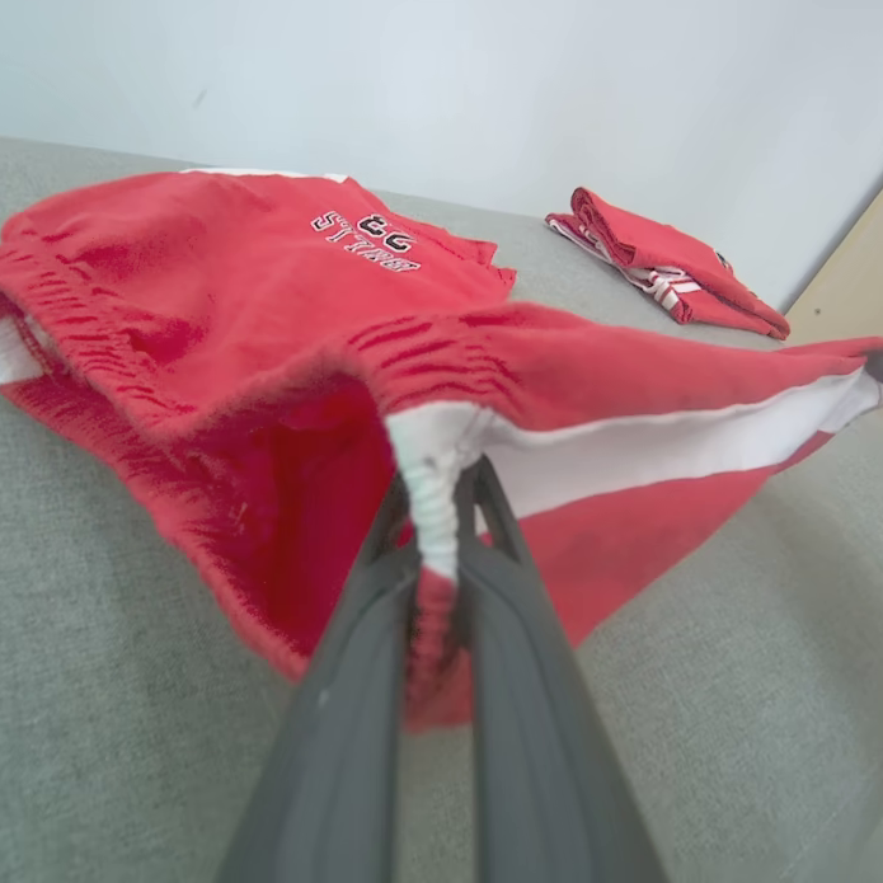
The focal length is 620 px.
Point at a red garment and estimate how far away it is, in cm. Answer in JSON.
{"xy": [665, 262], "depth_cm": 49.0}
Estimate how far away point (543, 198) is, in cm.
80.1
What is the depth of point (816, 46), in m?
0.841
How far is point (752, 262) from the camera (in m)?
1.149
